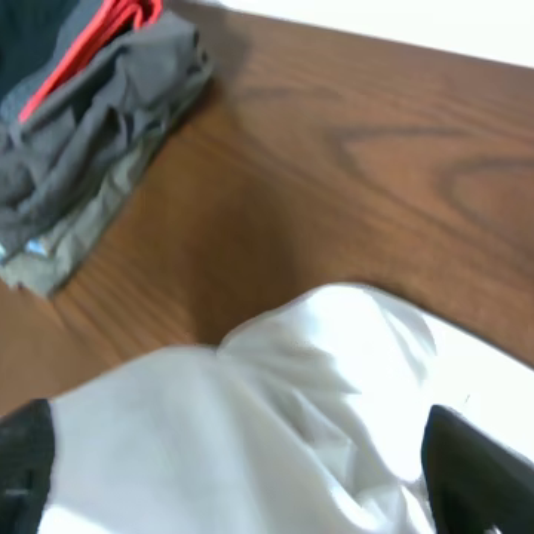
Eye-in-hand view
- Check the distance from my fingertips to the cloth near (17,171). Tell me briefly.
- Approximately 36.2 cm.
